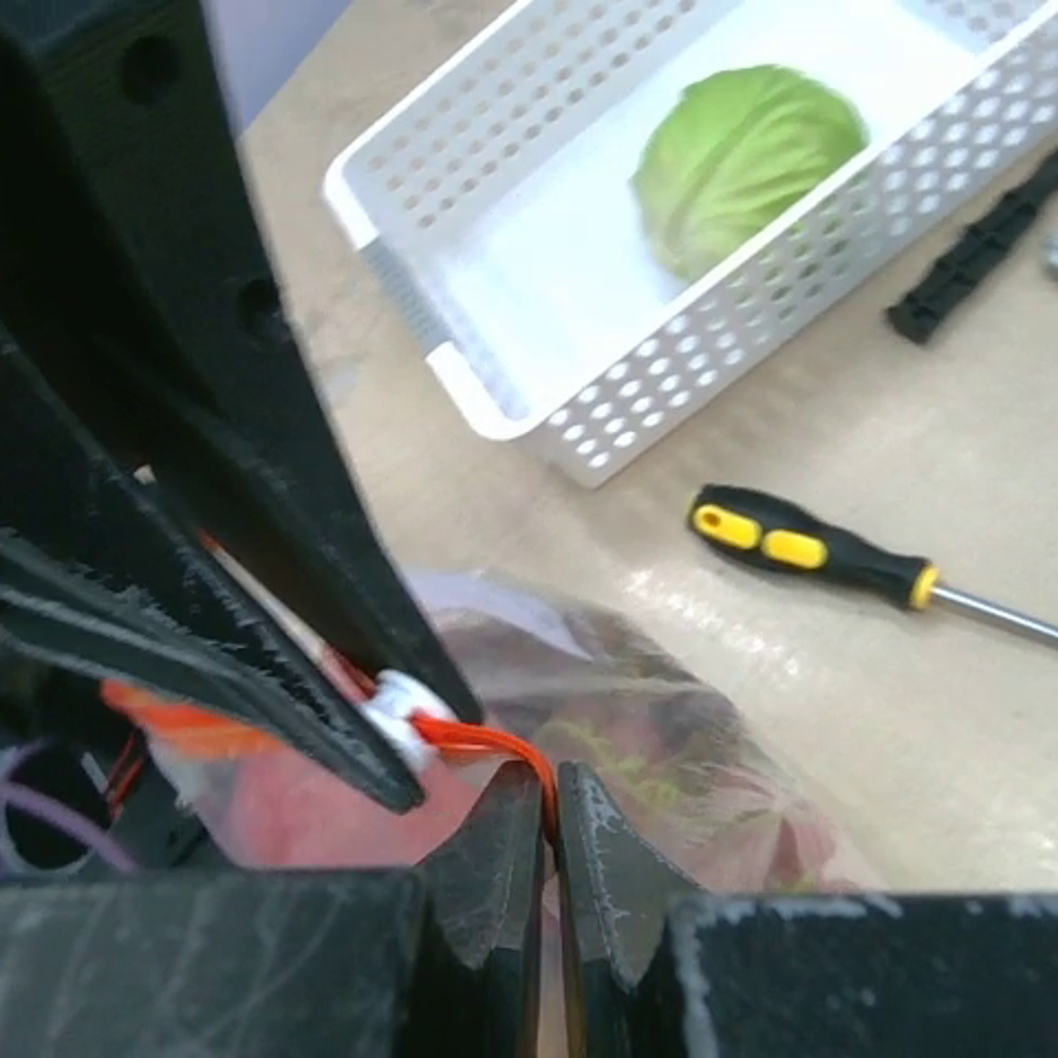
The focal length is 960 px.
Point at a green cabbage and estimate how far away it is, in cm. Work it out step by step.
Position in the image: (748, 137)
Opposite edges: (642, 224), (819, 82)
Apparent size = √((819 - 642)² + (224 - 82)²) = 227 px
Physical size ≈ 9.0 cm
Distance from the camera = focal length · physical size / apparent size = 960 · 9.0 / 227 = 38.1 cm
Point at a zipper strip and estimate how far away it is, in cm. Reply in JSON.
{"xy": [494, 746], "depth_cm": 14.8}
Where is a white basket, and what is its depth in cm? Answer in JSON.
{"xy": [587, 397], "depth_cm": 38.3}
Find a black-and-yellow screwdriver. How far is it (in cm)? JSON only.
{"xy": [851, 569], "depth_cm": 37.1}
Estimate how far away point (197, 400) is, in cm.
12.7
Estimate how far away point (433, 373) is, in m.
0.52
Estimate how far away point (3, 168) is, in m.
0.11
